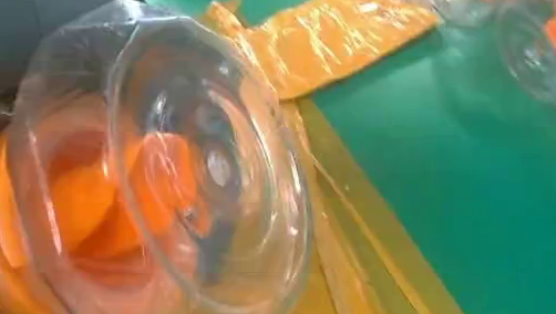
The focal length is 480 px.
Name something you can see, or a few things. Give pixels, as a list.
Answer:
- orange bottle (65, 232)

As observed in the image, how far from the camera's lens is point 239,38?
0.434 m

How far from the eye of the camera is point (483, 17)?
325 mm

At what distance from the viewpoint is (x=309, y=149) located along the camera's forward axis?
296 millimetres

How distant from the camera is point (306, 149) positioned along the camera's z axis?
29.7 centimetres
